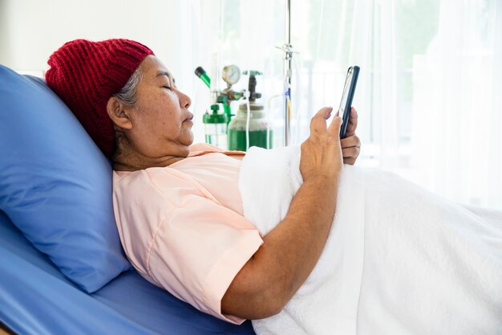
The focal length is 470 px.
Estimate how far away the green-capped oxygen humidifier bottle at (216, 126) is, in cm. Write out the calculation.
Edges: (216, 103), (216, 146)
Physical span ≈ 18.7 cm
Apparent span = 146 − 103 = 43 px
Distance = focal length × physical span ÷ apparent span = 470 × 18.7 ÷ 43 = 204.4 cm
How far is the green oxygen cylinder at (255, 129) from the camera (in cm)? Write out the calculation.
Edges: (244, 102), (244, 151)
Physical span ≈ 19.9 cm
Apparent span = 151 − 102 = 49 px
Distance = focal length × physical span ÷ apparent span = 470 × 19.9 ÷ 49 = 190.9 cm
